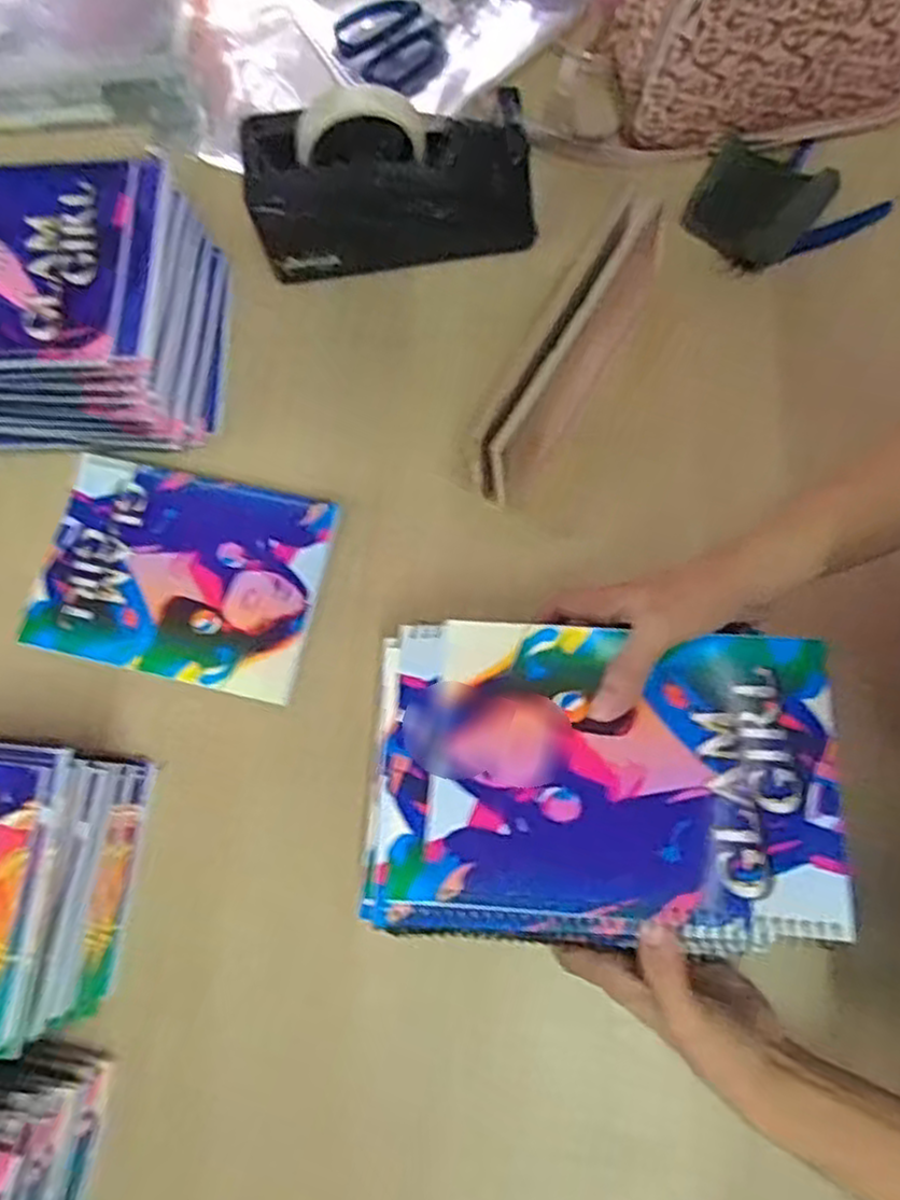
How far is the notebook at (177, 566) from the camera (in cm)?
56.2
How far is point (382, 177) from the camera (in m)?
0.534
